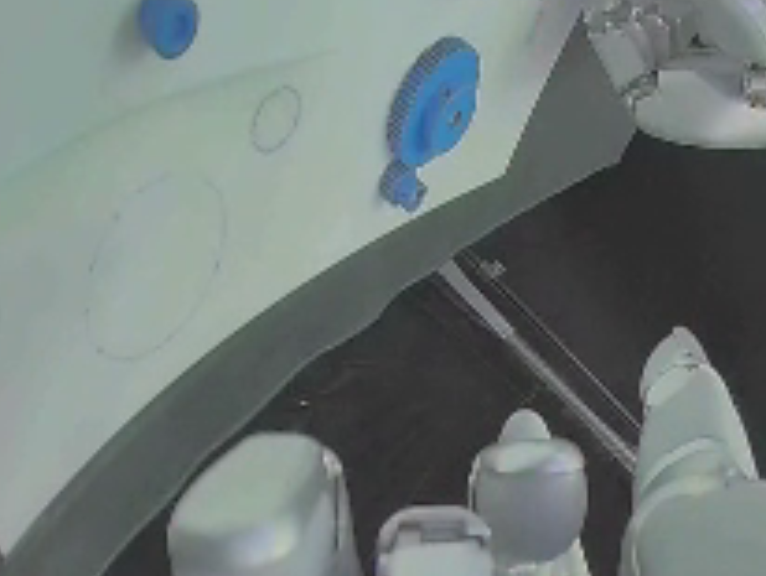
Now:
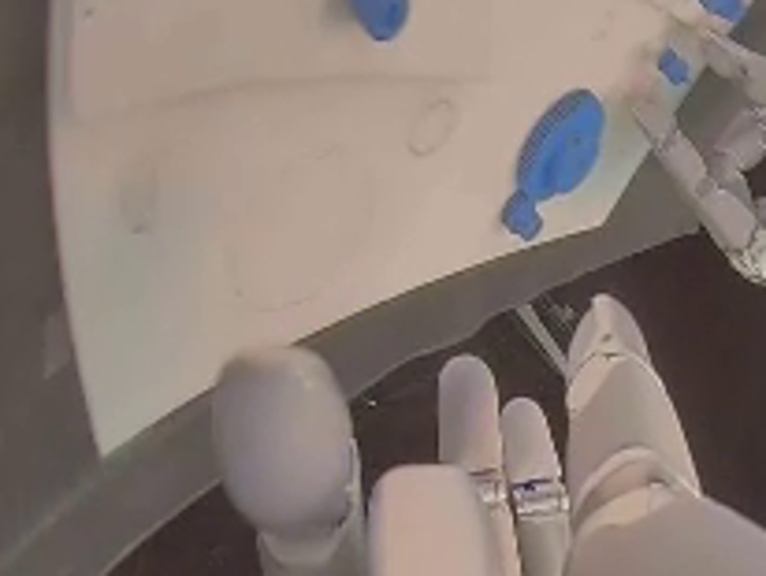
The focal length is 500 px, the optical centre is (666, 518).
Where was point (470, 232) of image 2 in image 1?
[346, 216]
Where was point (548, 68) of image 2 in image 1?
[401, 24]
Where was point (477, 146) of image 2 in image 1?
[336, 125]
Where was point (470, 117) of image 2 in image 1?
[319, 97]
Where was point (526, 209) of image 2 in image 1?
[405, 179]
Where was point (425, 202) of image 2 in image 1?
[288, 198]
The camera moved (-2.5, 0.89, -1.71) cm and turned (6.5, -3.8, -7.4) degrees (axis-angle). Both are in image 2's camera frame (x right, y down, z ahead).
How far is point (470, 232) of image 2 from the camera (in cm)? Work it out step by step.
Match in image 1: (346, 216)
Lens distortion: too large to triangulate
Depth ~ 26.3 cm
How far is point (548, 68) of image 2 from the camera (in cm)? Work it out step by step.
Match in image 1: (401, 24)
Lens distortion: too large to triangulate
Depth ~ 20.6 cm
